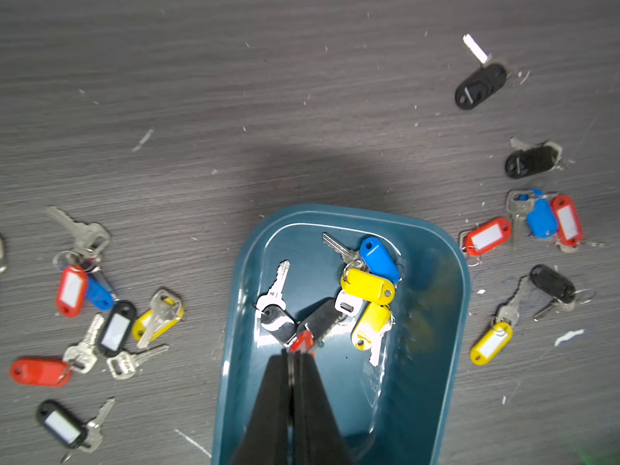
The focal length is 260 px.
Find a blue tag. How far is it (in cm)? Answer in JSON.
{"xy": [373, 252], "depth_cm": 22.6}
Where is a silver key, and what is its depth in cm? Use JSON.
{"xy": [122, 364], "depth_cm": 23.0}
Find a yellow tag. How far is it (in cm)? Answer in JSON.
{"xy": [492, 343], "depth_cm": 25.8}
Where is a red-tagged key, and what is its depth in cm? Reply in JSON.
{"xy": [73, 283], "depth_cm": 21.0}
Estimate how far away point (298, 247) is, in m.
0.231
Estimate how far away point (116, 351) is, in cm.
22.6
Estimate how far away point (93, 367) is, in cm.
23.0
